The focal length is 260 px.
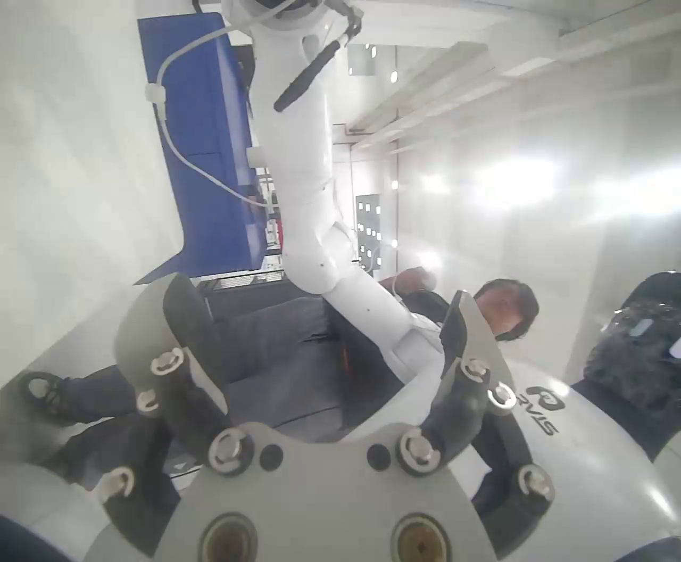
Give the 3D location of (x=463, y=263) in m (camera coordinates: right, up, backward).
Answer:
(3.379, 0.437, -6.455)

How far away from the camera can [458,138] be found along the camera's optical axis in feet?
19.689

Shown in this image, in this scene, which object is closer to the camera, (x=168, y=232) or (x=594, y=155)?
(x=168, y=232)

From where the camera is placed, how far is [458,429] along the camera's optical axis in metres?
0.066

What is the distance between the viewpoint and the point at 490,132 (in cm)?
530.9

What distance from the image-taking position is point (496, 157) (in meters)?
5.299

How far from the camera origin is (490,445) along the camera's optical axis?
0.245 ft

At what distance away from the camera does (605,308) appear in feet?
13.389

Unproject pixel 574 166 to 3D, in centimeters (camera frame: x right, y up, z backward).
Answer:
(420.2, 197.5, -409.7)

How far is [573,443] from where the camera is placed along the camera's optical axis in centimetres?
20.2

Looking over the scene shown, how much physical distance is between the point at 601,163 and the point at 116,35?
5.958 meters

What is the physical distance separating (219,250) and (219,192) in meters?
0.152

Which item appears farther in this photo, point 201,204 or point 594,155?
point 594,155

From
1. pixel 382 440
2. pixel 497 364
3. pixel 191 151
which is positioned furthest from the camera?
pixel 191 151

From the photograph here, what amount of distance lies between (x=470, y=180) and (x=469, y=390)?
7.141 m

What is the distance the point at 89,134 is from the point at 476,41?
21.466 feet

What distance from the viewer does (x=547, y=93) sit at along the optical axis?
4214 mm

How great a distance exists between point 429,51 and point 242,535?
7402 millimetres

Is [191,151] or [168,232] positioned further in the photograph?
[191,151]

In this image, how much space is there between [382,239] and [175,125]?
8515 mm

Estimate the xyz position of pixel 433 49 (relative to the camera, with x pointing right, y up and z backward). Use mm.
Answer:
(2154, 4836, -5034)

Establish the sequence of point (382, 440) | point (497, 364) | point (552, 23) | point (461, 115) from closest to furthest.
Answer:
point (382, 440), point (497, 364), point (552, 23), point (461, 115)

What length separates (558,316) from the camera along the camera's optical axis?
15.471 feet
